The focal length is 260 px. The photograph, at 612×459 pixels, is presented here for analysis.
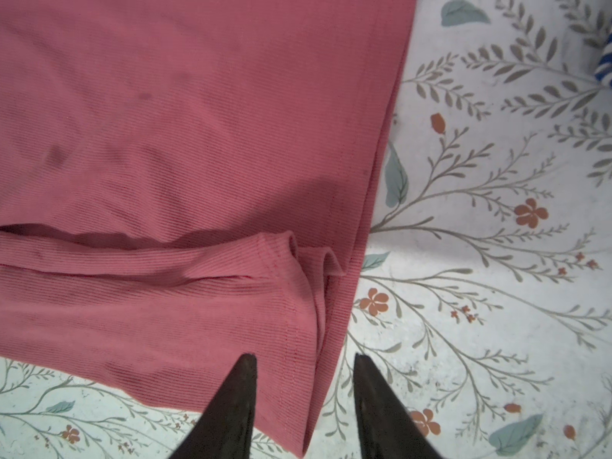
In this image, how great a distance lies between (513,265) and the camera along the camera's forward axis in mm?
136

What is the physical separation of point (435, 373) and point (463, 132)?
0.127 metres

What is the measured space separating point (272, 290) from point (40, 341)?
176mm

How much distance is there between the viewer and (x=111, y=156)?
156mm

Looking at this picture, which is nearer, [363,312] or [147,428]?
[363,312]

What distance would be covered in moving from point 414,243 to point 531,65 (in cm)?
9.6

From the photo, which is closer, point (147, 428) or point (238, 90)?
point (238, 90)

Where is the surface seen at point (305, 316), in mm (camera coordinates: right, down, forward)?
(0, 44, 139)

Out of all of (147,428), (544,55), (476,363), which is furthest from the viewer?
(147,428)

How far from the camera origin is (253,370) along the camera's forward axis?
0.092 m

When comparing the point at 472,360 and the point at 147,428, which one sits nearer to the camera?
the point at 472,360

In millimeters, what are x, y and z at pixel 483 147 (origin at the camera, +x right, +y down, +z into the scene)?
(90, -39, 130)

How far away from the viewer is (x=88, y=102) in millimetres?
154

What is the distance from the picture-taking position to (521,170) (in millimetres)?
129

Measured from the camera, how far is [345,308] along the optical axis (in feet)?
0.491

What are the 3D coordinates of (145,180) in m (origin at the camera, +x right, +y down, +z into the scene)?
(-0.098, -0.028, 0.155)

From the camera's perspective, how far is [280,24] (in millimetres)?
134

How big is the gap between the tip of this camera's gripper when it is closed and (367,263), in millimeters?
70

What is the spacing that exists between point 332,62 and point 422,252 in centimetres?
10.6

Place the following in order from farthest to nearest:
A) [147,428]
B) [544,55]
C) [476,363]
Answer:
[147,428]
[476,363]
[544,55]

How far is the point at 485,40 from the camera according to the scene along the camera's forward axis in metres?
0.123

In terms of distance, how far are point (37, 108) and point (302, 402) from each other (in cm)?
23.5

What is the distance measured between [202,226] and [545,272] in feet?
0.623

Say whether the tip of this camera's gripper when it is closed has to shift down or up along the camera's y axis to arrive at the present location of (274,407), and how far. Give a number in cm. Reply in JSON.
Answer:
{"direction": "down", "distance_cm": 5.2}

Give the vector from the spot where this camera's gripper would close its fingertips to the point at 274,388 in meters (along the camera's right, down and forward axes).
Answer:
(-0.018, 0.040, 0.059)

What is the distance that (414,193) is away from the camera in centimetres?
13.8

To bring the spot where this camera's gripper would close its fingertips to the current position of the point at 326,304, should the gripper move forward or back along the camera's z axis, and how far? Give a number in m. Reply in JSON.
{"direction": "forward", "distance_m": 0.055}
